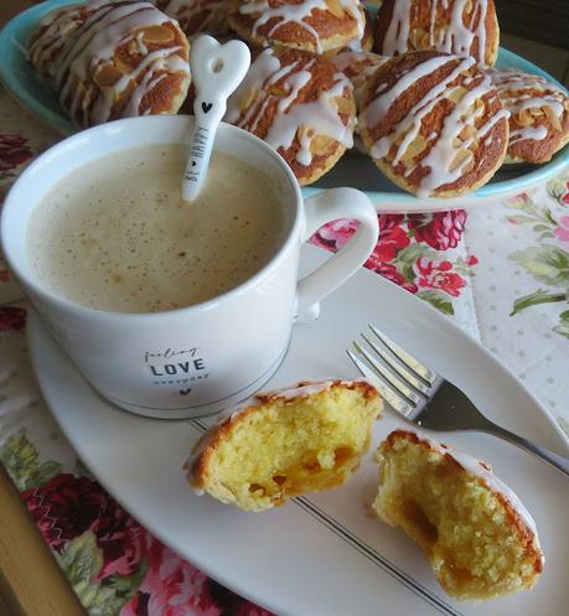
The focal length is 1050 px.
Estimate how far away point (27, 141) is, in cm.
50.2
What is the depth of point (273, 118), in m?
0.47
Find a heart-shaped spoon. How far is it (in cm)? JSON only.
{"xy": [211, 101], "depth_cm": 36.1}
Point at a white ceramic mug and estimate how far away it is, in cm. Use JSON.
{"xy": [206, 329], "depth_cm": 32.4}
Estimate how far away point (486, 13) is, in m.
0.53
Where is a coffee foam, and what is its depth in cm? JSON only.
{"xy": [154, 232], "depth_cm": 35.5}
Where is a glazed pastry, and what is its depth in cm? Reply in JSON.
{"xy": [286, 443], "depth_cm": 33.9}
